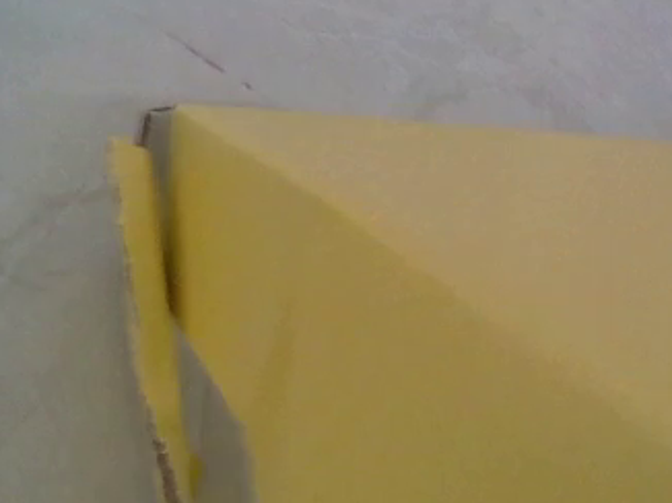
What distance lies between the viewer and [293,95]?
18.8cm

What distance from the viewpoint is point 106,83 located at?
16.8cm

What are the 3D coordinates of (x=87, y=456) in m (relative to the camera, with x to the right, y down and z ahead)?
(-0.039, 0.033, 0.130)

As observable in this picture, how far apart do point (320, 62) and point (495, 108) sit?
50 mm

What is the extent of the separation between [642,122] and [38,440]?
19.1 centimetres

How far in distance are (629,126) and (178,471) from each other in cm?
16.9

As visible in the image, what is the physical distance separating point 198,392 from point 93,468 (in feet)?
0.071

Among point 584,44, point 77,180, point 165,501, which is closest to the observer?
point 165,501

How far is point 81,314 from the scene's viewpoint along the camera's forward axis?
14.1cm

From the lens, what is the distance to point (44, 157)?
0.154 meters

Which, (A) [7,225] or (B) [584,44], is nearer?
(A) [7,225]

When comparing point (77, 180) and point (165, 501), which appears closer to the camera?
point (165, 501)

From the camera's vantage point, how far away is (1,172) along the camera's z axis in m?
0.149

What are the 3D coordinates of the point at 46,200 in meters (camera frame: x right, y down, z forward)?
(-0.052, -0.009, 0.150)

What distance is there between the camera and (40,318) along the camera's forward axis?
13.8 centimetres

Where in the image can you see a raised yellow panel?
[615, 438]

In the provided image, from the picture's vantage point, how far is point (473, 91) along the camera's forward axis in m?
0.215

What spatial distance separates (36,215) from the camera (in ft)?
0.484
